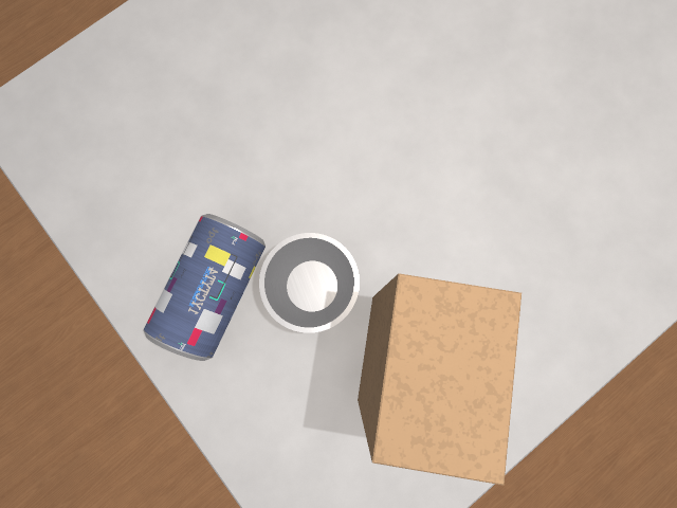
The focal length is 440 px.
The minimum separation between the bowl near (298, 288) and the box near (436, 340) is 16 mm.
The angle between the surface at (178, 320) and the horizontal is 1 degree.
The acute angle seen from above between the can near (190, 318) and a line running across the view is 66 degrees.
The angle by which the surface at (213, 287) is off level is 26 degrees.
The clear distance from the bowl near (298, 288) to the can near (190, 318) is 10 mm.
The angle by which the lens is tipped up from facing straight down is 9 degrees.
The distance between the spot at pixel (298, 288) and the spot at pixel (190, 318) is 107 mm.
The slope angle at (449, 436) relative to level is 0 degrees.
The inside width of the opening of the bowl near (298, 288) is 81 mm.
